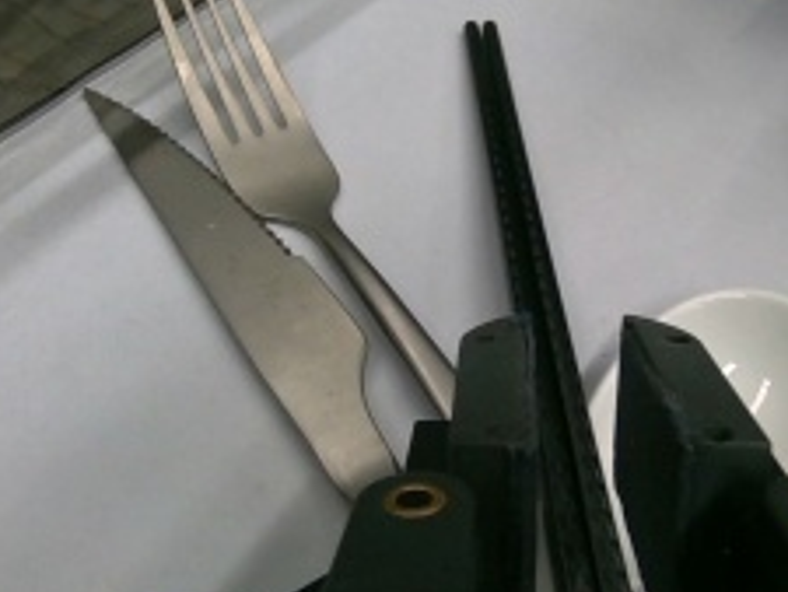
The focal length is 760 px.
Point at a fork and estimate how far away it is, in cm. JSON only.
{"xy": [264, 141], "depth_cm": 17.5}
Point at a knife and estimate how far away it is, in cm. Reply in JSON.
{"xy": [292, 327], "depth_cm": 14.8}
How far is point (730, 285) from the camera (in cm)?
17.8
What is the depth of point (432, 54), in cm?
20.7
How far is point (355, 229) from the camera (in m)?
0.169
